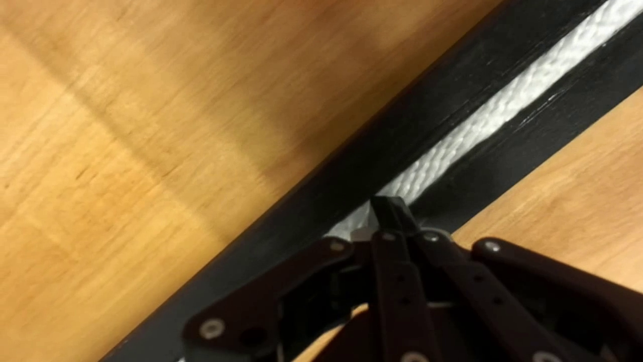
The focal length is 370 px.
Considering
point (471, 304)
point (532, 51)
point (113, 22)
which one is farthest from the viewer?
point (113, 22)

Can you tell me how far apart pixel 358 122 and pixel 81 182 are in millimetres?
174

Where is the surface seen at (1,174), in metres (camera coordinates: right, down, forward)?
(-0.197, -0.006, 0.225)

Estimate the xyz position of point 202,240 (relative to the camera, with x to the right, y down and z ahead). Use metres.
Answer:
(-0.079, 0.037, 0.240)

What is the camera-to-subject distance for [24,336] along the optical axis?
25.9 centimetres

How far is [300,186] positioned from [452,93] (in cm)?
8.0

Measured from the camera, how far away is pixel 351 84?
0.698ft

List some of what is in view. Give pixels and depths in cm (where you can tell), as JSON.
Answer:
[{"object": "rail", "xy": [427, 120], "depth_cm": 16.4}, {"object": "braided cord", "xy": [482, 120]}]

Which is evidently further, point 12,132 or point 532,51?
point 12,132

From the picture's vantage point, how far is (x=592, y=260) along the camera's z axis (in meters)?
0.248

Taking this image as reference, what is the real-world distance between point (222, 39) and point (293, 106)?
53 millimetres

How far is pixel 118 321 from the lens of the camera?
0.256m

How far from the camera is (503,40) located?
155 mm

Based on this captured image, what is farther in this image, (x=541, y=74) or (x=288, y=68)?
(x=288, y=68)

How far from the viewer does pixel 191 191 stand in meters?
0.230

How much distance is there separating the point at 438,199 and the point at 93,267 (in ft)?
0.733

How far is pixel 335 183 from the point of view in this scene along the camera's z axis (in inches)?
6.79

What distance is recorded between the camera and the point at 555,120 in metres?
0.165
